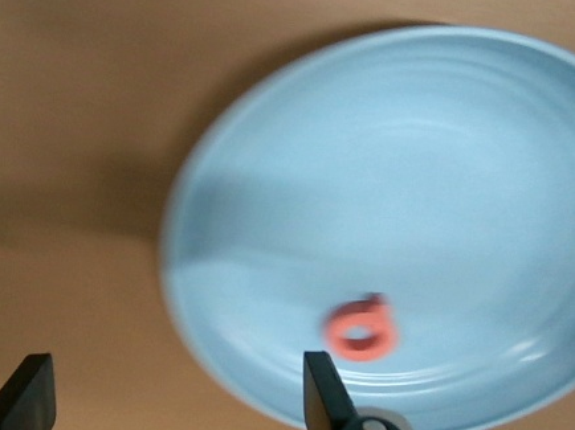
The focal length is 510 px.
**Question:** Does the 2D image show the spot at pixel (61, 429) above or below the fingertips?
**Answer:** below

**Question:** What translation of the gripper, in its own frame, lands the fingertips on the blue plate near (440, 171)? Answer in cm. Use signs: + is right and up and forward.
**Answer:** (+10.4, +5.7, +5.1)

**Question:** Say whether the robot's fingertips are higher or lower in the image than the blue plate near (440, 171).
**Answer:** lower

